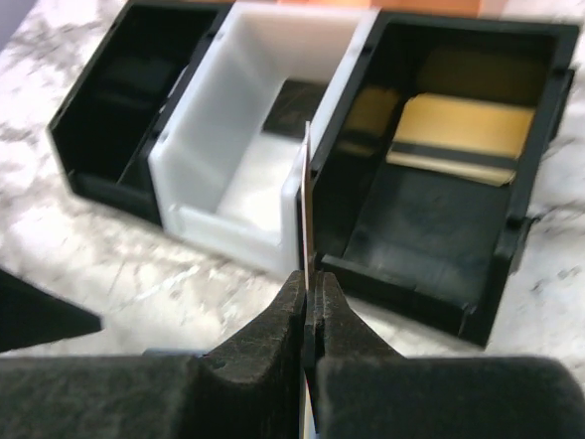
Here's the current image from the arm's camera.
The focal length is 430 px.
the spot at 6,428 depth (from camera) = 1.3 inches
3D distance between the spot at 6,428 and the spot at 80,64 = 23.0 inches
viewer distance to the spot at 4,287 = 10.1 inches
